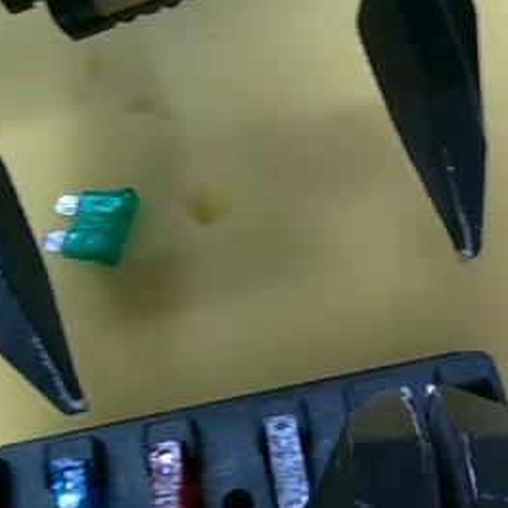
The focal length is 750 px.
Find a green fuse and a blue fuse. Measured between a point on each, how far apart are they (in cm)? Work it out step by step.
Green fuse: at (100, 215), depth ≈ 16.3 cm
Blue fuse: at (75, 495), depth ≈ 11.1 cm
Difference across the image ≈ 5.2 cm
Depth difference = 16.3 − 11.1 = 5.2 cm
Distance = √(difference across the image² + depth difference²) = √(5.2² + 5.2²) = 7.4 cm
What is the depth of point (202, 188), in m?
0.17
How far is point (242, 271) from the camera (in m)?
0.16
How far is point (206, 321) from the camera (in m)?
0.16
